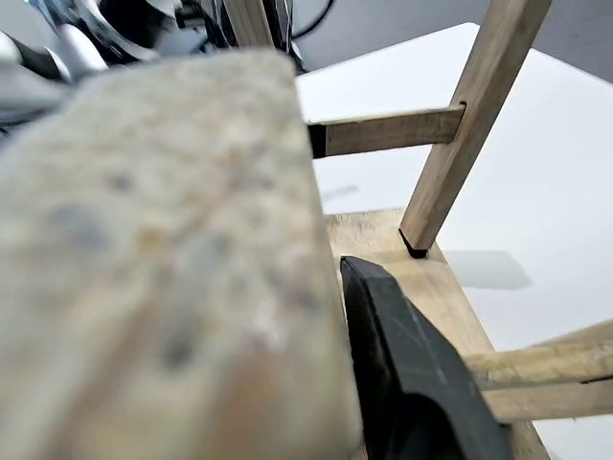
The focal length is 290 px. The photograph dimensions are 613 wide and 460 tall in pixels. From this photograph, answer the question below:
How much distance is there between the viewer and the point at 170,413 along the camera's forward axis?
0.204ft

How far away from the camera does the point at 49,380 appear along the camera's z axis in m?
0.064

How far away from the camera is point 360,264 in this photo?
85 millimetres

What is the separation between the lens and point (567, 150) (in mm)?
346

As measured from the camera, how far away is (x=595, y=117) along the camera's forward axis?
0.370 metres

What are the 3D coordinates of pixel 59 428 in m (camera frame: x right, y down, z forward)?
(-0.050, 0.037, 0.059)

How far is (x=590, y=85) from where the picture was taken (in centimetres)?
40.9

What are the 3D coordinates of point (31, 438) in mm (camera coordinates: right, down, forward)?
(-55, 39, 57)

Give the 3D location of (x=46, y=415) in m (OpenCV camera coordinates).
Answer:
(-0.054, 0.035, 0.060)

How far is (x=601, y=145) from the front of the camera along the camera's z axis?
0.341 meters

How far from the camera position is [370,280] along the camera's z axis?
0.075 metres

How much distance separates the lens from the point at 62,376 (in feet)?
0.214
